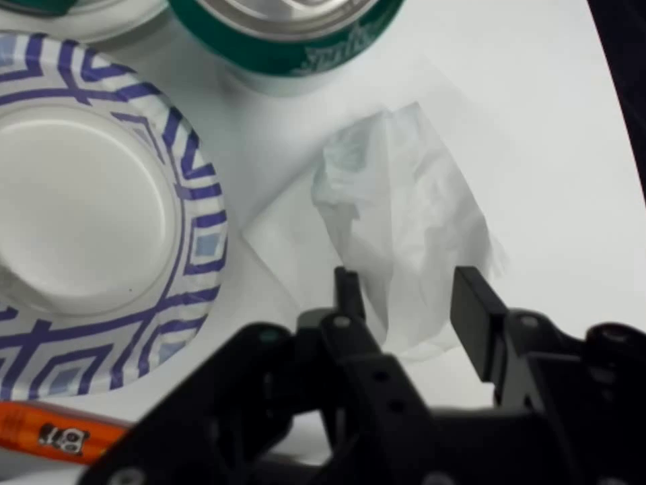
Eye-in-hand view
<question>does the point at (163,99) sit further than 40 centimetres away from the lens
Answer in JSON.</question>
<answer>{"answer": false}</answer>
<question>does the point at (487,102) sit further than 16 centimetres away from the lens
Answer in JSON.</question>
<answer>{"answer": true}</answer>
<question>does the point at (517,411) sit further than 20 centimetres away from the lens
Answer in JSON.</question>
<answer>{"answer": false}</answer>
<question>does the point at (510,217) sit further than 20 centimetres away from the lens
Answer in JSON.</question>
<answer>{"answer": true}</answer>
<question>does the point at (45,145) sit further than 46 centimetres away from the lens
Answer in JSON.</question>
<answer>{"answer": false}</answer>
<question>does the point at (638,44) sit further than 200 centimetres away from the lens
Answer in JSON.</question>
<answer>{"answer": false}</answer>
